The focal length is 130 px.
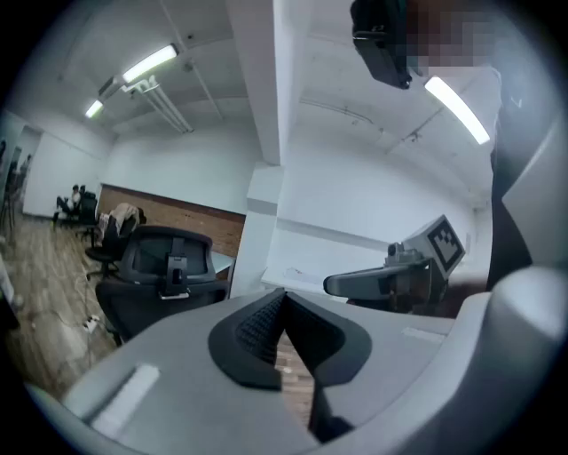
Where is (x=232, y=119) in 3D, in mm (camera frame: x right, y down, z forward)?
(-959, -1965, 1985)

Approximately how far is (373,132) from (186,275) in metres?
2.736

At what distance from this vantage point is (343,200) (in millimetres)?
1856

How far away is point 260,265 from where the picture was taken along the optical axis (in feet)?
5.772

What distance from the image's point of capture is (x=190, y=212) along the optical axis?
2.029 meters

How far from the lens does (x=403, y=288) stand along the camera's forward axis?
0.379 feet

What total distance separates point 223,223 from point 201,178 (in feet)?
2.756

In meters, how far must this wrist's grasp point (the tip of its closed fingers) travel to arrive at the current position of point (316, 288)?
1.593

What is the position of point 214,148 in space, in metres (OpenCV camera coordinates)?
(-1.195, -1.327, 1.952)

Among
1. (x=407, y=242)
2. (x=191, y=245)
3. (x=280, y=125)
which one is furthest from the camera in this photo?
(x=280, y=125)

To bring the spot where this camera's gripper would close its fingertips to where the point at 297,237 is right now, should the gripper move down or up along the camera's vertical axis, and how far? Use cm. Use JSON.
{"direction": "down", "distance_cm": 10.8}

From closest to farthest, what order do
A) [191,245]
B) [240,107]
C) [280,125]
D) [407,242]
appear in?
[407,242]
[191,245]
[280,125]
[240,107]

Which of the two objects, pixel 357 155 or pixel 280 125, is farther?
pixel 357 155

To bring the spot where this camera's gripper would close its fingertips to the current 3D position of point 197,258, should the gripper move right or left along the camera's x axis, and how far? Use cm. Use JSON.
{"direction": "left", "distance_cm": 34.3}

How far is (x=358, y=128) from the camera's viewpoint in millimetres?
1692

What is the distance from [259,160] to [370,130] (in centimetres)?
181.0

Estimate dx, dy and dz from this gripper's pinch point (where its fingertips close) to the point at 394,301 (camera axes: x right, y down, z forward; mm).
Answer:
(120, 34, 8)

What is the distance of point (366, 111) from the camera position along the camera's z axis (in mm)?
1354

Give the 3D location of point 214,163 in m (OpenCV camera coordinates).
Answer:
(-1.145, -1.025, 1.935)

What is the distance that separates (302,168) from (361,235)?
1.337 metres

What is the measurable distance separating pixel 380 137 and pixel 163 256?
275.4 cm

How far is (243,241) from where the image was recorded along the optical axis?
1.785 m

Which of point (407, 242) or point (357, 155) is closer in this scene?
point (407, 242)

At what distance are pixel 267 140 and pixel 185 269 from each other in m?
1.371

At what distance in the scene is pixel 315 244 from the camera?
1.904m

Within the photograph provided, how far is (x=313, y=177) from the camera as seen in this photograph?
1880 mm
